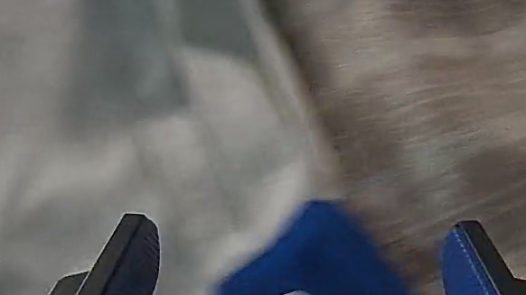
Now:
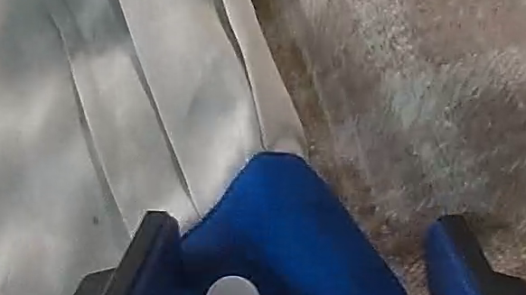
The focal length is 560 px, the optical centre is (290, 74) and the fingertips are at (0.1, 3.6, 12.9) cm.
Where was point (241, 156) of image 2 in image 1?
[294, 204]
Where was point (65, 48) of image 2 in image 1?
[127, 112]
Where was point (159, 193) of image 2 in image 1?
[217, 235]
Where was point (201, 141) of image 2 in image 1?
[258, 194]
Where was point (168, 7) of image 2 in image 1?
[224, 82]
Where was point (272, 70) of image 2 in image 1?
[312, 136]
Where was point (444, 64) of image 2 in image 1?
[451, 131]
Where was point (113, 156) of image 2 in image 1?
[176, 206]
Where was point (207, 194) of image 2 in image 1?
[265, 235]
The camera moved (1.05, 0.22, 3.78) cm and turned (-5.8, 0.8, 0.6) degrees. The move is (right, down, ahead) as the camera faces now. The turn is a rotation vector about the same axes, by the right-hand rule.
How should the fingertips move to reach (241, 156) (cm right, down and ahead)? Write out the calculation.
Same point in image 1: (294, 204)
Lens distortion: small
With the camera's turn undone = (294, 204) rotated by (5.8, -0.8, -0.6) degrees = (287, 145)
Parallax in x = 287 - 241 = 46 px
Pixels from centre = 287 - 290 = -3 px
Depth = (focal length × move right - pixels from centre × move ahead) / parallax = (560 × 1.05 - (-3) × 3.78) / 46 = (588 - (-11.34)) / 46 = 599.34 / 46 = 13.0 cm
Right of the camera = (x - centre x) × depth / focal length = (241 - 290) × 13.0 / 560 = -1.1 cm
Down from the camera = (y - centre y) × depth / focal length = (156 - 74) × 13.0 / 560 = 1.9 cm
From the fingertips = (right, down, depth) - fingertips = (-1.1, 1.9, 13.0) - (0.1, 3.6, 12.9) = (-1.2, -1.7, 0.1) cm
Would closing now pinch that exact spot? maybe
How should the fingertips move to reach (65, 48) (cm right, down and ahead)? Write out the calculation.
Same point in image 1: (127, 112)
Lens distortion: too large to triangulate
Estimated depth ≈ 18.0 cm
Right of the camera ≈ -7.7 cm
Down from the camera ≈ -0.9 cm
From the fingertips = (right, down, depth) - fingertips = (-7.7, -0.9, 18.0) - (0.1, 3.6, 12.9) = (-7.8, -4.5, 5.1) cm
Would closing now pinch that exact spot? no
